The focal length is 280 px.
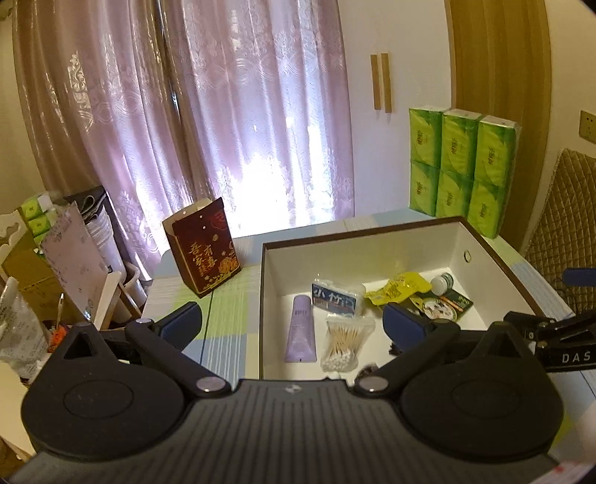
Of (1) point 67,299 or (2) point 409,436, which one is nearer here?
(2) point 409,436

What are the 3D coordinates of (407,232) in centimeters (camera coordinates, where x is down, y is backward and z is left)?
(-0.7, -42.2, -18.5)

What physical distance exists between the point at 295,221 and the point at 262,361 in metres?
1.385

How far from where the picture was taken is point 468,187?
51.5cm

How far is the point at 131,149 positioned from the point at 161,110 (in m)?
0.264

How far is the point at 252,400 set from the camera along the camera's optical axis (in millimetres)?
55

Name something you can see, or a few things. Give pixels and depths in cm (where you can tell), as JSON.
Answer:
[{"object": "blue-labelled clear case", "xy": [335, 300]}, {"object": "yellow pouch", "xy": [399, 289], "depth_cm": 41.0}, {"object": "lilac tube", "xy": [301, 330], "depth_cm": 39.5}, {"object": "brown-rimmed white box", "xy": [373, 231], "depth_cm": 41.9}, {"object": "dark red gift bag", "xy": [205, 249], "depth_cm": 45.8}, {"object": "small white jar", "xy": [441, 283], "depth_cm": 40.3}]

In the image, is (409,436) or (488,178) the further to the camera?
(488,178)

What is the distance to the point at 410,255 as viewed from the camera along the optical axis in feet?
1.470

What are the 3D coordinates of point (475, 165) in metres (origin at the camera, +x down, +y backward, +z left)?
(-0.151, -0.481, -0.387)

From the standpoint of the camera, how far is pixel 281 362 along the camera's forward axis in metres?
0.370

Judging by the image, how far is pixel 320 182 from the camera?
1502mm

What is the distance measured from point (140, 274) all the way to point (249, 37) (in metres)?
1.469

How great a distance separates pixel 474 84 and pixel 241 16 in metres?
1.058

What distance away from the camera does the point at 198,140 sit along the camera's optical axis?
1241 millimetres

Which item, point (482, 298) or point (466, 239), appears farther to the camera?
point (466, 239)

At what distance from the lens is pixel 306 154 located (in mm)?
1403

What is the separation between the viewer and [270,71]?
45.54 inches
